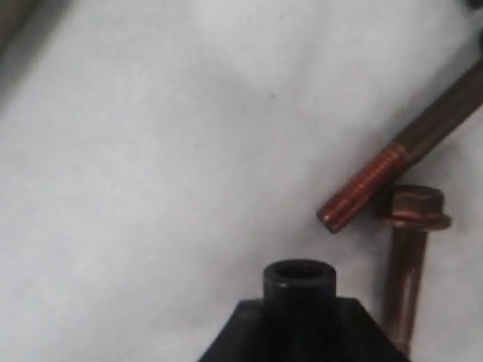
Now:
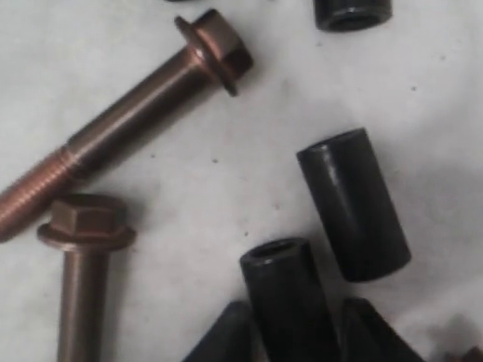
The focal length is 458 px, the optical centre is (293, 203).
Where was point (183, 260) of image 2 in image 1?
[466, 232]
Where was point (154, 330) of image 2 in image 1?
[444, 294]
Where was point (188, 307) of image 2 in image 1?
[470, 272]
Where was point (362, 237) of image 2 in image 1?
out of view
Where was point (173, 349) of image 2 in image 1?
[458, 308]
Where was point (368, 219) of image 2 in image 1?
out of view
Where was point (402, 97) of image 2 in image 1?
out of view
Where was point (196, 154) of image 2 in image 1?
[478, 140]
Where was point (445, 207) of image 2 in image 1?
out of view
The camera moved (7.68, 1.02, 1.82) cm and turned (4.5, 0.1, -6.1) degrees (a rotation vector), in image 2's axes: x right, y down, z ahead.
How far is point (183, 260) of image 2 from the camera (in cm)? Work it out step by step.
Match in image 1: (466, 232)
Lens distortion: small
With the camera's turn undone = (466, 232) rotated by (-4.5, -0.1, 6.1) degrees = (461, 287)
Disparity in x = 461 - 183 = 278 px
Pixels from centre = 461 - 293 = 168 px
Depth = (focal length * move right - pixels from centre * move ahead) / disparity = (458 * 7.68 - 168 * 1.82) / 278 = (3517.44 - 305.76) / 278 = 3211.68 / 278 = 11.6 cm
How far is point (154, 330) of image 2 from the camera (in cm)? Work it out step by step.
Match in image 1: (444, 294)
Lens distortion: small
With the camera's turn undone = (444, 294) rotated by (-4.5, -0.1, 6.1) degrees = (434, 348)
Disparity in x = 434 - 154 = 280 px
Pixels from centre = 434 - 293 = 141 px
Depth = (focal length * move right - pixels from centre * move ahead) / disparity = (458 * 7.68 - 141 * 1.82) / 280 = (3517.44 - 256.62) / 280 = 3260.82 / 280 = 11.6 cm
